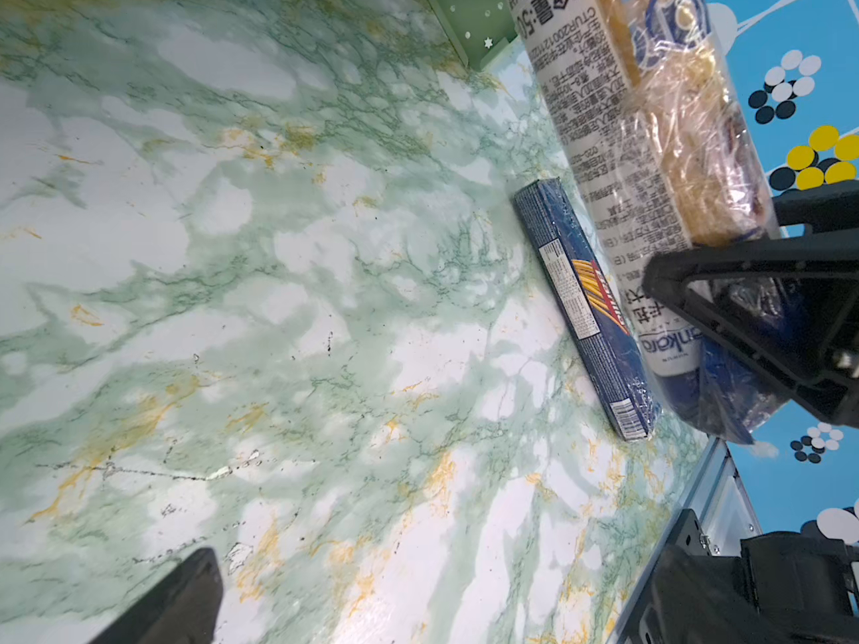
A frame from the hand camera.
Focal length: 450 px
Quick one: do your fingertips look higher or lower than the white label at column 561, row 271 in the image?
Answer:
In the image, the fingertips appear lower than the white label at column 561, row 271.
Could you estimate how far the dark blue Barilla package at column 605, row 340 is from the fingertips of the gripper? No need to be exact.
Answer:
39 centimeters, roughly.
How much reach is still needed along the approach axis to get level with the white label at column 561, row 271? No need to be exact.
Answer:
37 centimeters ahead.
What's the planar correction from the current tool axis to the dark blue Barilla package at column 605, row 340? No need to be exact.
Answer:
You'd move 18 centimeters to the right and 13 centimeters down.
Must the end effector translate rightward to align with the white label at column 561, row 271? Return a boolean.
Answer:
true
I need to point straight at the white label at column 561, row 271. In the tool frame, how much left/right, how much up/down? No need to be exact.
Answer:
The alignment correction needed for the white label at column 561, row 271 in the gripper's frame is 14 centimeters to the right and 8 centimeters down.
